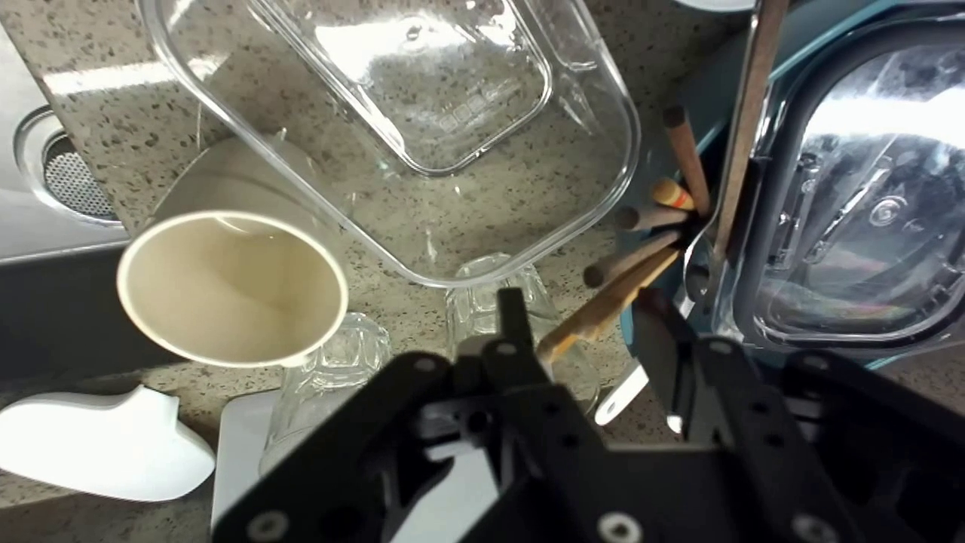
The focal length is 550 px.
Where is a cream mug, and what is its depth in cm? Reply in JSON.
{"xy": [232, 289], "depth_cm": 28.9}
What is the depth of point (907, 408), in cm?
10.4
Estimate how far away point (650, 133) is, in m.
0.325
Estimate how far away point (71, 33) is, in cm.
24.4
